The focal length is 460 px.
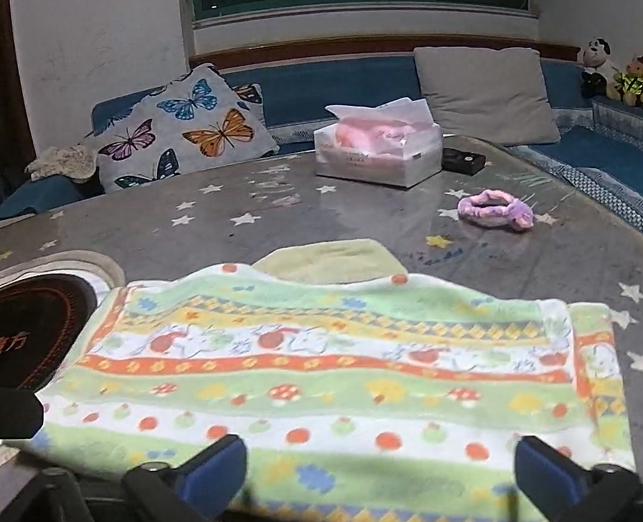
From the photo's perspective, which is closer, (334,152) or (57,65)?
(334,152)

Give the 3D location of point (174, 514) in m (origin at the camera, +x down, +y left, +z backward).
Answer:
(0.042, 0.027, -0.068)

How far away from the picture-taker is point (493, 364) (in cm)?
20.6

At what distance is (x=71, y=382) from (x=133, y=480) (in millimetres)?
178

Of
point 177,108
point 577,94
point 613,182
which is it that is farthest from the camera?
point 577,94

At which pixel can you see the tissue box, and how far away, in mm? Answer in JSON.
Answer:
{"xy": [381, 147], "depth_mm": 476}

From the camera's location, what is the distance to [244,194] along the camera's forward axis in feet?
1.702

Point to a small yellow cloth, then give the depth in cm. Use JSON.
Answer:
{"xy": [331, 262], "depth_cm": 31.3}

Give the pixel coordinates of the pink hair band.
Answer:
[496,209]

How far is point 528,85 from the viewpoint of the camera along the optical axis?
182.8 cm

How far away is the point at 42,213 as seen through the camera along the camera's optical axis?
60.0 cm

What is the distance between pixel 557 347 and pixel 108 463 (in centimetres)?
22.4

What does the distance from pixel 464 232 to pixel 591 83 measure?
214.9 cm

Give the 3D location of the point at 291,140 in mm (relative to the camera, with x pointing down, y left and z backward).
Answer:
(-502, 132, -1879)

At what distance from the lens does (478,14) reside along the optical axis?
243.2 cm

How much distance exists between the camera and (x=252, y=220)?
17.44 inches

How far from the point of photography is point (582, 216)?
0.394 m

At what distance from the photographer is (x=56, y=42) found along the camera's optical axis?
65.51 inches

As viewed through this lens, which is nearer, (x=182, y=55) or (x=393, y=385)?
(x=393, y=385)

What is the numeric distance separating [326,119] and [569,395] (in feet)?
6.102
